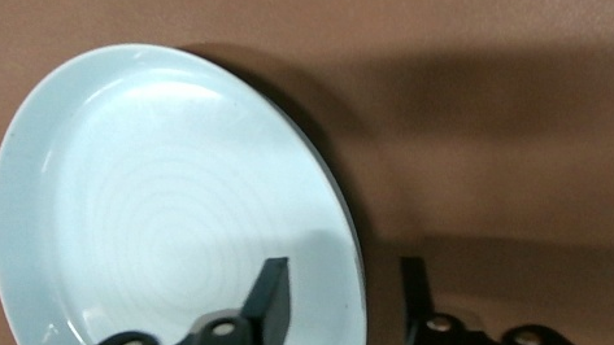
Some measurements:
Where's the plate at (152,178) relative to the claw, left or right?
Left for the plate.
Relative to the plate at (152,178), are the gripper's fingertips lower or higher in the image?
In the image, the gripper's fingertips appear lower than the plate at (152,178).
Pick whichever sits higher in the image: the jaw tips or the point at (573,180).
The point at (573,180) is higher in the image.
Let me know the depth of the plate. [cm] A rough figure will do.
The plate sits about 22cm away.
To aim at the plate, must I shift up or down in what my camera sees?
Up, in the camera frame.
